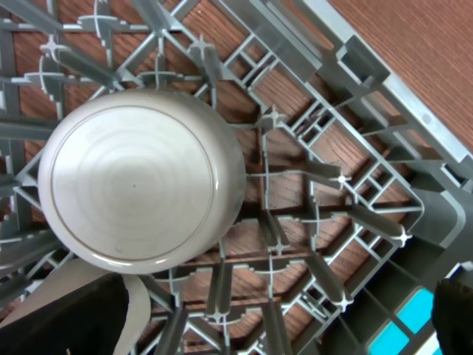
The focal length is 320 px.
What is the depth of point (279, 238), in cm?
18.2
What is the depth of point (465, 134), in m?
0.295
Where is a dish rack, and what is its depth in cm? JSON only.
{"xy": [389, 227], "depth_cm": 20.0}
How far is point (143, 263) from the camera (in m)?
0.170
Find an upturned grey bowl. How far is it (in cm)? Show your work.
Pixel: (138, 177)
Edges: (124, 90), (160, 271)
Span in the image = √((160 − 124)² + (271 − 90)²) = 185 px
Real span ≈ 9.7 cm
Distance = focal length × real span / span in the image = 320 × 9.7 / 185 = 16.8 cm
